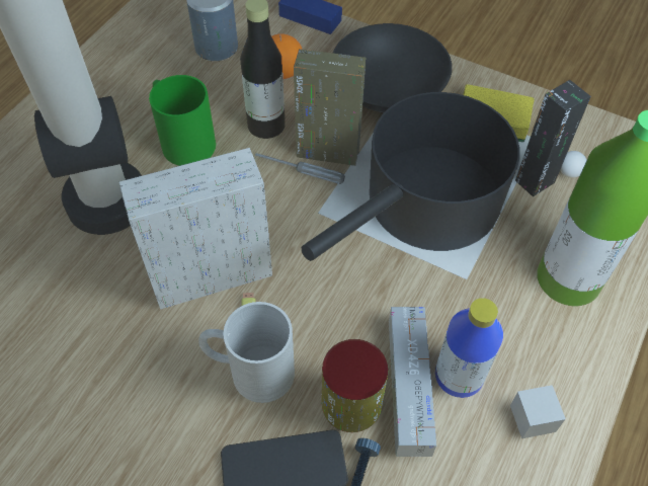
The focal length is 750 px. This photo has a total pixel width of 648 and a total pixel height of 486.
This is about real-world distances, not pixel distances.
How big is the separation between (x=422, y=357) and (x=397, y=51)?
575mm

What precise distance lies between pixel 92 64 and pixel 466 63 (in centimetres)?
63.3

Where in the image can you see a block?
[537,411]

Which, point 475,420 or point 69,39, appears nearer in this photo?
point 69,39

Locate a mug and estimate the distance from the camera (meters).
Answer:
(256,342), 0.956 meters

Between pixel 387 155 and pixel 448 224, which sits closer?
pixel 448 224

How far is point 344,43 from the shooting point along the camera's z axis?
1228 millimetres

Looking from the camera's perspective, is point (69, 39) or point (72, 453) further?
point (72, 453)

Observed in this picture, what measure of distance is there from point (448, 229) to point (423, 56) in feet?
1.23

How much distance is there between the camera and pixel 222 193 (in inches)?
33.60

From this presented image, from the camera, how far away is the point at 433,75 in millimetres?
1226

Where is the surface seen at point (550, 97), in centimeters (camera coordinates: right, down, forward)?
(29.4, -18.9, 97.5)

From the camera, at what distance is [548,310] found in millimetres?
1005

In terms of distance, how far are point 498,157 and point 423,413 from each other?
1.340 ft

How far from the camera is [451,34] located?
2.23m

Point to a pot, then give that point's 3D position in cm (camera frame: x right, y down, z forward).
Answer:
[433,166], at (16.7, -11.6, 113.8)

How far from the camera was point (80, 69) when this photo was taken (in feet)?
2.79

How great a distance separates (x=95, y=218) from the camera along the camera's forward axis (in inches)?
41.01

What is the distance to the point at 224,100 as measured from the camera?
1.22m

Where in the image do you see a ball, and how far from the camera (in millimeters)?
(573, 164), 1103 millimeters

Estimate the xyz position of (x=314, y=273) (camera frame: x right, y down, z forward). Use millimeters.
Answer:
(-13, 43, 1034)
